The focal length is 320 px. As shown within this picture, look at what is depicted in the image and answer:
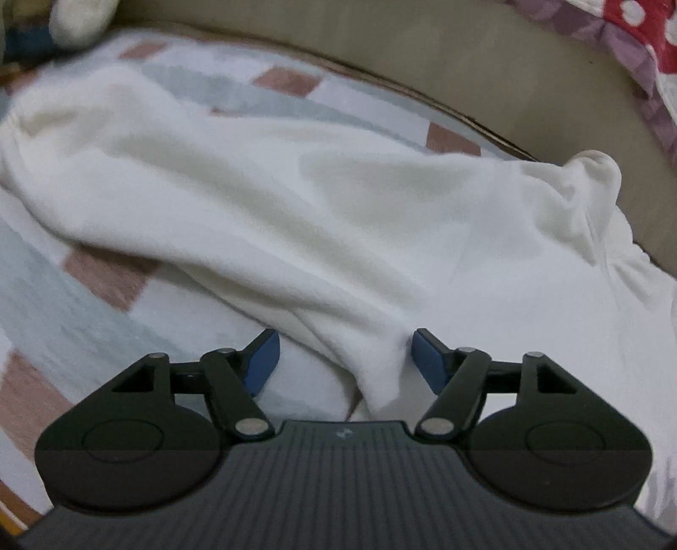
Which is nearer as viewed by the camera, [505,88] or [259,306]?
[259,306]

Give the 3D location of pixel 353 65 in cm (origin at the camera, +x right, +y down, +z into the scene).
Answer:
(1.7, -27.5, 35.7)

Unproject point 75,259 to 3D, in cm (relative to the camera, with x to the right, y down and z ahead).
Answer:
(-17.7, -0.8, 15.5)

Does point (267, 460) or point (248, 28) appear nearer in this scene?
point (267, 460)

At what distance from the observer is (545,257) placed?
23.8 centimetres

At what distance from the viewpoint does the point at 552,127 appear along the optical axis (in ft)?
0.964

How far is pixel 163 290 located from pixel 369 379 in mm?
123

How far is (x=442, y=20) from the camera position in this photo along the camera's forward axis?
0.261 meters

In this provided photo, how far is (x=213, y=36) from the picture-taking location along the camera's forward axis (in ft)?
1.219

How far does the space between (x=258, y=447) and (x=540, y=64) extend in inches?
16.12

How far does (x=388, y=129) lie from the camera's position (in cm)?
31.7

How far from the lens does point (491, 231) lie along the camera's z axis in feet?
0.730

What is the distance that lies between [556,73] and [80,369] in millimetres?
499

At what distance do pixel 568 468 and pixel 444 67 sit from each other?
39.9 centimetres

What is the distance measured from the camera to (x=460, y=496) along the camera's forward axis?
0.041 metres

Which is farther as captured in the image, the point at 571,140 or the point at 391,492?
the point at 571,140

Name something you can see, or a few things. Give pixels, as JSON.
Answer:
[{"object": "white garment", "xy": [295, 198]}, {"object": "patterned bed sheet", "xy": [63, 305]}, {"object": "bunched sleeve", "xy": [593, 178]}]

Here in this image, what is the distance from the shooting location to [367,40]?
0.321 metres
